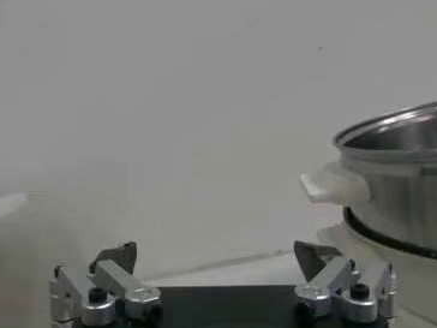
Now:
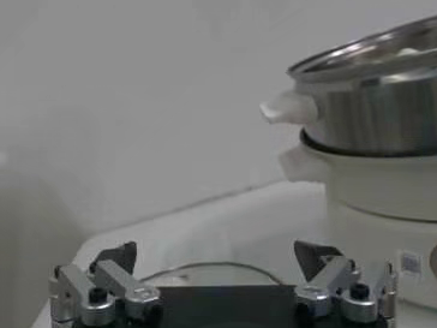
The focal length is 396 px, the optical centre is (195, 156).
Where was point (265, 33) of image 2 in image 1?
[304, 91]
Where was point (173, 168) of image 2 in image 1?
[196, 224]
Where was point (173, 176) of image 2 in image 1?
[196, 232]
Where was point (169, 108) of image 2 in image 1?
[198, 161]
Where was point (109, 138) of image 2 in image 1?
[133, 187]
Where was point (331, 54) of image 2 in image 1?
[383, 121]
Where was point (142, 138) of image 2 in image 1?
[166, 190]
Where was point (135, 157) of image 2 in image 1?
[157, 209]
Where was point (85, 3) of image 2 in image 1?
[122, 49]
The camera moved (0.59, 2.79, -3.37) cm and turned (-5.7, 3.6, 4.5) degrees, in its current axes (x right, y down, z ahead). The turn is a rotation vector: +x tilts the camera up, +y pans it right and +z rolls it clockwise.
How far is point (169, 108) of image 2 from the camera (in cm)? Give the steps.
Match in image 1: (198, 161)
Lens distortion: small
With the camera's turn undone = (198, 161) rotated by (5.7, -3.6, -4.5) degrees = (172, 122)
Shift in y = 122 - 108 = 14 px
Pixels from centre = 122 - 156 = -34 px
Depth = (focal length * move down - pixels from centre * move ahead) / shift = (396 * 2.79 - (-34) * (-3.37)) / 14 = (1104.84 - 114.58) / 14 = 990.26 / 14 = 70.7 cm
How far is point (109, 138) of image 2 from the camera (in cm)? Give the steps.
Match in image 1: (133, 187)
Lens distortion: small
With the camera's turn undone = (133, 187) rotated by (5.7, -3.6, -4.5) degrees = (109, 153)
Shift in y = 153 - 138 = 15 px
Pixels from centre = 153 - 156 = -3 px
Depth = (focal length * move down - pixels from centre * move ahead) / shift = (396 * 2.79 - (-3) * (-3.37)) / 15 = (1104.84 - 10.11) / 15 = 1094.73 / 15 = 73.0 cm
